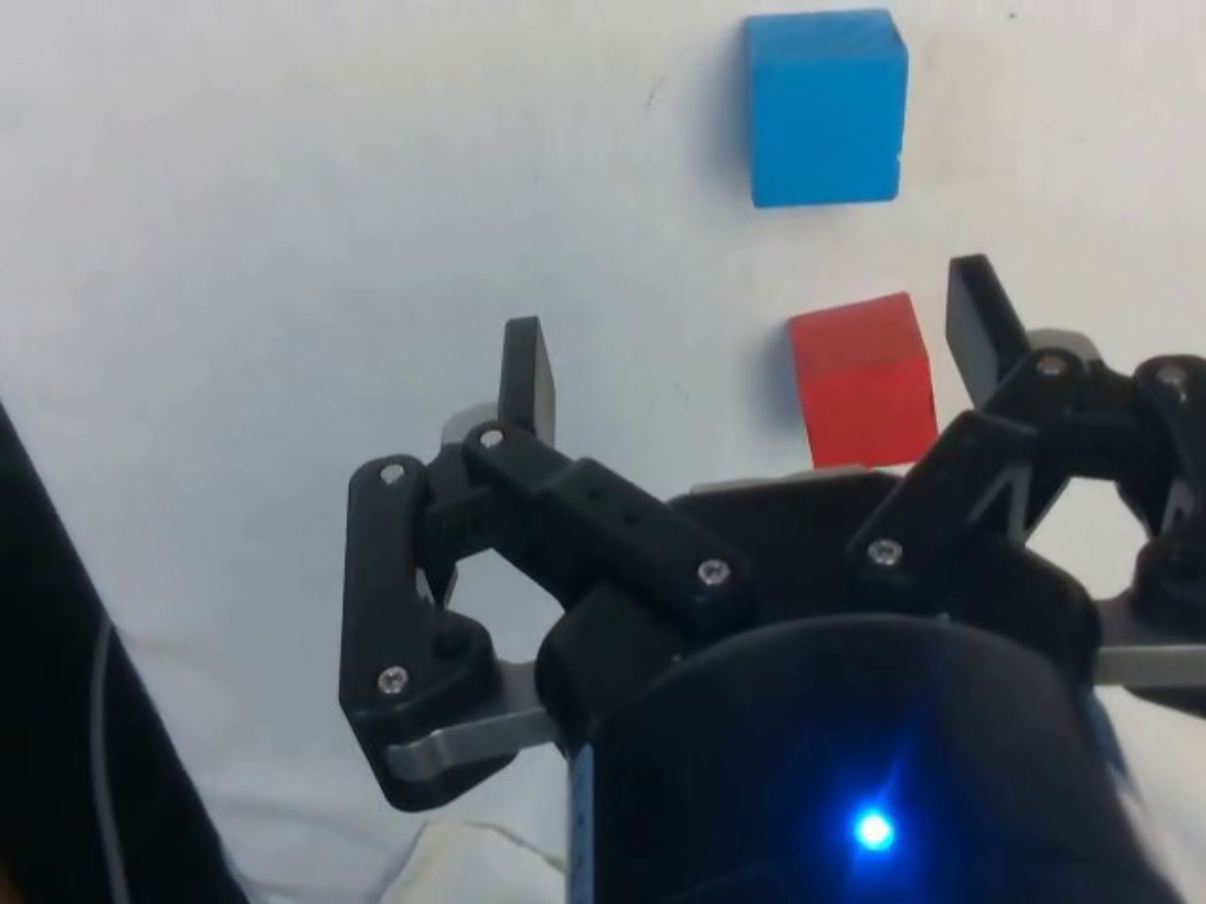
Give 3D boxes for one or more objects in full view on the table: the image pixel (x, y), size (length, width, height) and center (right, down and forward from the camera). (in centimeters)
1. blue cube: [828, 89]; [5.3, 4.9, 5.1]; [7.5, -12.1, 39.8] cm
2. red cube: [865, 392]; [4.8, 4.8, 5.3]; [10.4, -2.9, 46.0] cm

